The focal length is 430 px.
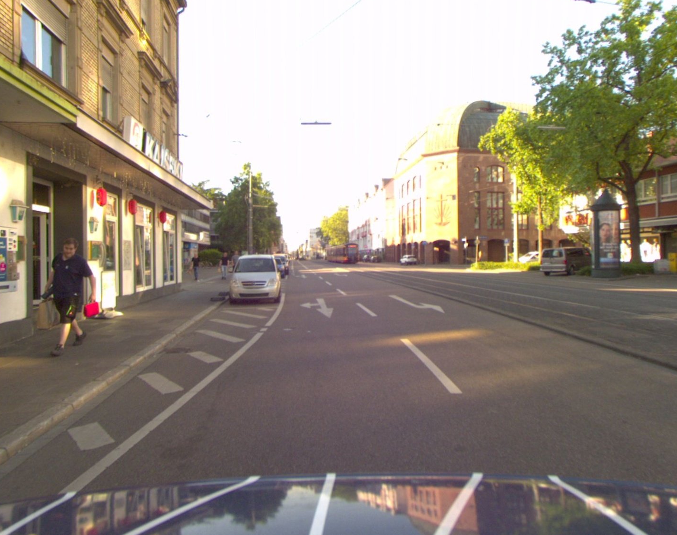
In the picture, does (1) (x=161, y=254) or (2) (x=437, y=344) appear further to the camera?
(1) (x=161, y=254)

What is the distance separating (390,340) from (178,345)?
13.4ft

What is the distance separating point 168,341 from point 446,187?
57902 mm

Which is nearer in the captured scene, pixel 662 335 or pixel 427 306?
pixel 662 335

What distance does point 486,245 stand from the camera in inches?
2430

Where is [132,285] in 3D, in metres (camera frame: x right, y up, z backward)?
(-6.26, -0.53, -13.08)

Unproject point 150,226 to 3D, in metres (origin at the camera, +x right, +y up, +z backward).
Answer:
(-6.52, 1.42, -14.85)

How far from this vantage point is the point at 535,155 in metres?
36.9

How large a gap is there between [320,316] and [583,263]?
83.7ft

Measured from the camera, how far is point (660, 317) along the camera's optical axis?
10132mm

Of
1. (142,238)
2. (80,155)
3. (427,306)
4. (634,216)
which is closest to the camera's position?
(80,155)

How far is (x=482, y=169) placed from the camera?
61.3 m

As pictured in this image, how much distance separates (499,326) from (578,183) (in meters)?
24.5

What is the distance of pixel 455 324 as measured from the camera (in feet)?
32.6

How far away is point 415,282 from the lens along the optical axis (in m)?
23.0

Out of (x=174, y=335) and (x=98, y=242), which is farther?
(x=98, y=242)

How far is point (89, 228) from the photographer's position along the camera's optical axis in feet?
33.4

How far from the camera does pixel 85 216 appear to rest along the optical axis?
10.1 m

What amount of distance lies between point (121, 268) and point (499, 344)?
33.2 ft

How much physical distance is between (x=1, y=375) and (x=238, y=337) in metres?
3.95

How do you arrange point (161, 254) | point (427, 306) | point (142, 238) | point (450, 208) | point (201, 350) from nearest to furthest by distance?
point (201, 350) → point (427, 306) → point (142, 238) → point (161, 254) → point (450, 208)

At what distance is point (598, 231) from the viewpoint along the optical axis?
2618 cm

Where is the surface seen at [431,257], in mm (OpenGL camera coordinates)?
(13582, 1440, -63326)
